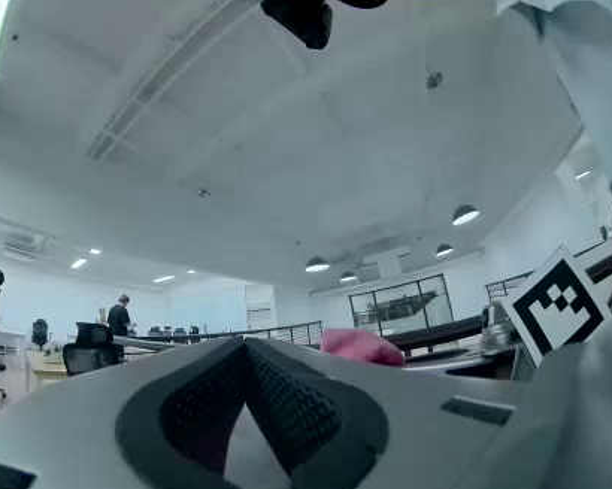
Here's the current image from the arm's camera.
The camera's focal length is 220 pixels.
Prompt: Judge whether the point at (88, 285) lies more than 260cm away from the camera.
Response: yes

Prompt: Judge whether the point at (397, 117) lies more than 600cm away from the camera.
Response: no

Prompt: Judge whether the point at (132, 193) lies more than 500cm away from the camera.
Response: no

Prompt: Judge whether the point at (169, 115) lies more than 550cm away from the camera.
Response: no

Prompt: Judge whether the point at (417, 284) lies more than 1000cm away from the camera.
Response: no

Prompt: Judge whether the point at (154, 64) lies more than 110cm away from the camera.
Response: yes

